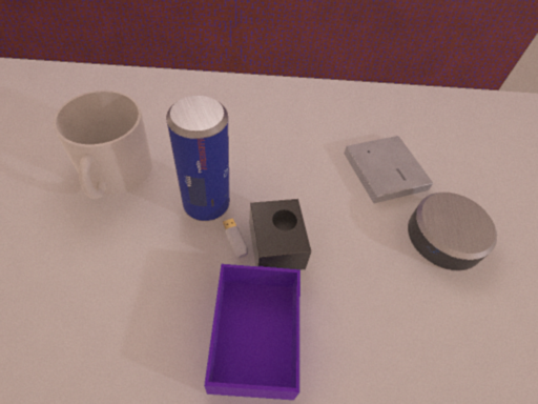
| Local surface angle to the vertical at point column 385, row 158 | 90° |
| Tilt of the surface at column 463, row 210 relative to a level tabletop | 0° |
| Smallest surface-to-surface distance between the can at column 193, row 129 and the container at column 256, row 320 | 7 cm |
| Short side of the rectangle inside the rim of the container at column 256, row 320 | 7 cm |
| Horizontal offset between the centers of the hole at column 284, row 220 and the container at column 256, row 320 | 11 cm |
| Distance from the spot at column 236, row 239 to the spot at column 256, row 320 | 9 cm |
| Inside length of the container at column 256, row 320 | 10 cm |
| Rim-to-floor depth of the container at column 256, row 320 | 3 cm |
